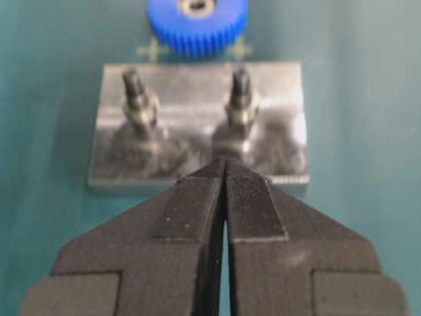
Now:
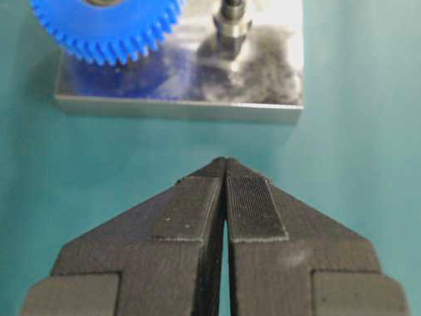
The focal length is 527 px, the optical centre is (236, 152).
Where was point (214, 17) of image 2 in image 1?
[225, 106]
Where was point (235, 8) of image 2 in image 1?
[243, 98]
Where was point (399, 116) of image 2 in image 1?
[397, 183]
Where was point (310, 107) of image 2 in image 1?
[315, 179]
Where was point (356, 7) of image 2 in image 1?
[351, 88]
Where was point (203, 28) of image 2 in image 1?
[216, 115]
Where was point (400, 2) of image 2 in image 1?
[390, 82]
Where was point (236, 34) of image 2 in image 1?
[245, 119]
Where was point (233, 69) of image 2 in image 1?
[244, 149]
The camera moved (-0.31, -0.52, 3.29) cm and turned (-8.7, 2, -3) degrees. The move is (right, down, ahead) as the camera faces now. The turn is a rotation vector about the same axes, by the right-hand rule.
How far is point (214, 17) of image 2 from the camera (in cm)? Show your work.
Same point in image 1: (225, 106)
Lens distortion: small
With the camera's turn undone = (225, 106) rotated by (8.7, -2, 3) degrees = (211, 23)
Parallax in y = 23 - 17 = 6 px, too small to triangulate
Estimated depth ≈ 27.4 cm
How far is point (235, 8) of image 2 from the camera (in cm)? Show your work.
Same point in image 1: (243, 98)
Lens distortion: small
With the camera's turn undone = (243, 98) rotated by (8.7, -2, 3) degrees = (230, 15)
Parallax in y = 15 - 8 = 7 px, too small to triangulate
Estimated depth ≈ 26.4 cm
